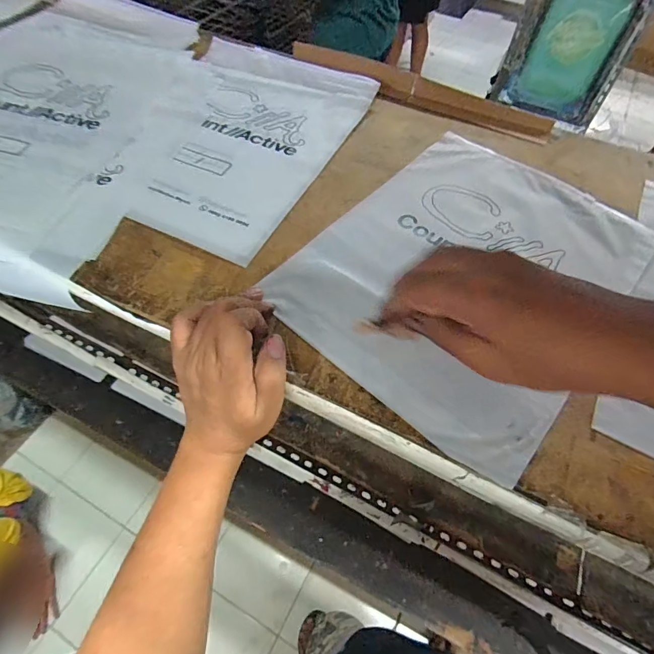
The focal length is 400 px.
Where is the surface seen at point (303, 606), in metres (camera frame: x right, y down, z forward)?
(-0.074, 0.879, 1.245)

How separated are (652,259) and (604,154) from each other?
0.185m

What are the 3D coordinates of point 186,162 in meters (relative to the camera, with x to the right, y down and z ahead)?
(-0.165, -0.192, 0.464)

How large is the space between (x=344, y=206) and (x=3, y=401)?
1.718 m

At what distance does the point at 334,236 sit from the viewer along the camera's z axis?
1.319ft

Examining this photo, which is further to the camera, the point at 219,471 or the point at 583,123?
the point at 583,123

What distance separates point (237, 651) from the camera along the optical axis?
1.198 m

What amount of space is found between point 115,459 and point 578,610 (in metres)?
1.625

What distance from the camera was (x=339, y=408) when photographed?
12.51 inches

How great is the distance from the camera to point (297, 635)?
3.981ft

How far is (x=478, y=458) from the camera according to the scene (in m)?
0.297

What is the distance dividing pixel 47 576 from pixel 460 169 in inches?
63.82

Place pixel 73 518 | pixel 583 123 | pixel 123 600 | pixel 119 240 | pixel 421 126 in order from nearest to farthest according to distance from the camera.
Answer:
pixel 123 600, pixel 119 240, pixel 421 126, pixel 73 518, pixel 583 123

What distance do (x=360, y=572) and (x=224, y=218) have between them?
0.841 meters

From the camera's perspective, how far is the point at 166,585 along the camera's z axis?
288 millimetres

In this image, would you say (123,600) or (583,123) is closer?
(123,600)

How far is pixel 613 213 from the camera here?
43.2cm

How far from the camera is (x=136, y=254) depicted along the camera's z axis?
395 millimetres

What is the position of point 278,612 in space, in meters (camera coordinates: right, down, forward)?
(-0.153, 0.906, 1.256)

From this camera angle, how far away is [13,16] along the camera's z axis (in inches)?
26.00

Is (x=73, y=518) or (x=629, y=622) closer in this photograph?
(x=629, y=622)

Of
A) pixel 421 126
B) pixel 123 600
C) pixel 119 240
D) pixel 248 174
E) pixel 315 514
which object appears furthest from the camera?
pixel 315 514

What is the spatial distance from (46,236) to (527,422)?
1.561ft
